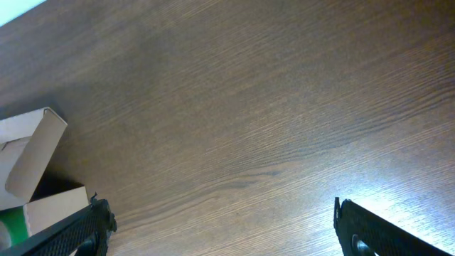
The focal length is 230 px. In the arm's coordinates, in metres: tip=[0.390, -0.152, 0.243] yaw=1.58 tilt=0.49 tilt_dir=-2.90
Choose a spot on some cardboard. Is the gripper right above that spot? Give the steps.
Cardboard: pixel (23, 153)
Where the gripper would land: (247, 158)
Gap right in the picture ≈ -0.281 m
Gap up in the picture ≈ 0.009 m
Picture right, in the arm's axes = (cos(yaw), sin(yaw)) = (cos(1.58), sin(1.58)) = (-0.009, 1.000)
Picture up, in the arm's axes = (-sin(yaw), cos(yaw)) = (-1.000, -0.009)
Move = gap right · picture right + gap up · picture up = -0.281 · (-0.009, 1.000) + 0.009 · (-1.000, -0.009) = (-0.006, -0.281) m
New position = tip + move = (0.390, -0.152) + (-0.006, -0.281) = (0.384, -0.433) m
Length of the move = √((-0.006)² + (-0.281)²) = 0.281 m
Lined up (within 0.02 m)? 0.281 ≥ 0.02, so no
